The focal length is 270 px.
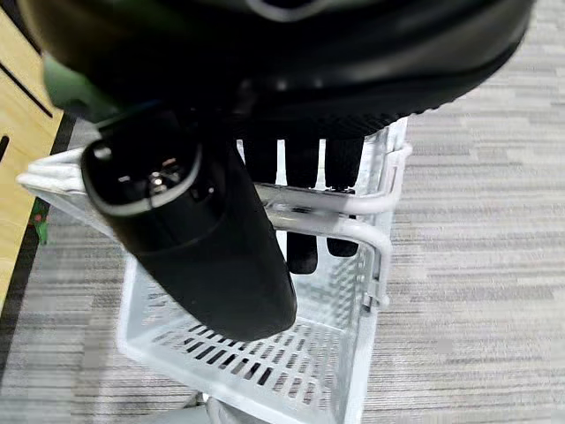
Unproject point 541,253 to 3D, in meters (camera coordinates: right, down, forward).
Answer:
(0.617, 0.080, 0.621)

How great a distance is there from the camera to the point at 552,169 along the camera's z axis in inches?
27.98

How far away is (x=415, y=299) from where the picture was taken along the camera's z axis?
59.5cm

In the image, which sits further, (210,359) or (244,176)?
(210,359)

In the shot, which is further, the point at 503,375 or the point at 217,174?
the point at 503,375

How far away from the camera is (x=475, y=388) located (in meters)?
0.525

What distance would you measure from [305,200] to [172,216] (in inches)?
2.18

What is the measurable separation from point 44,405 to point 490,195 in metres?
1.155

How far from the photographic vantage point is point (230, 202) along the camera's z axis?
65mm

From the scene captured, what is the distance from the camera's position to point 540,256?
2.029ft

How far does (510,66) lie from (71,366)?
4.991ft

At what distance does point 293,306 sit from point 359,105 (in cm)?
8.2

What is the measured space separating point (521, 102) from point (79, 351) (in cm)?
138.4

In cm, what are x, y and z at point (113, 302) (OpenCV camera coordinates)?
(-39.9, 19.5, 62.8)

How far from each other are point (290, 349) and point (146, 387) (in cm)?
40.3

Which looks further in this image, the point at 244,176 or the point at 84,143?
the point at 84,143

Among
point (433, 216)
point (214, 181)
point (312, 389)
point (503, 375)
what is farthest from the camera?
point (433, 216)

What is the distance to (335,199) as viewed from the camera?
10.2cm

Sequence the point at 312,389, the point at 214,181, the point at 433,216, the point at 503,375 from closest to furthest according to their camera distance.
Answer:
the point at 214,181 < the point at 312,389 < the point at 503,375 < the point at 433,216

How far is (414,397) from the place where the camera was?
0.525m

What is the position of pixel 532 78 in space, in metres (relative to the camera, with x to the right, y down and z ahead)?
(0.823, -0.465, 0.851)

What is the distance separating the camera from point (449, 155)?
743 millimetres

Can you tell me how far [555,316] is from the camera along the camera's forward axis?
1.856ft
